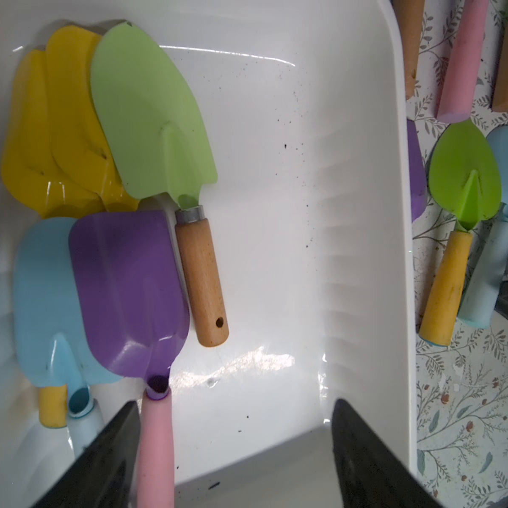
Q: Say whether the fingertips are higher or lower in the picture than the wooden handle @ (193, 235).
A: lower
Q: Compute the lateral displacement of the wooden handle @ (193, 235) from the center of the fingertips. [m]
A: left by 0.025 metres
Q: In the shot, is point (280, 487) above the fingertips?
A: no
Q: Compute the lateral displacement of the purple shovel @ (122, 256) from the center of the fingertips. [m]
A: left by 0.060 metres
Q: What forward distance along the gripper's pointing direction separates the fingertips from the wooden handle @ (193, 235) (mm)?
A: about 96 millimetres
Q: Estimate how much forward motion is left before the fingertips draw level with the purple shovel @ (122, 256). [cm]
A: about 7.5 centimetres
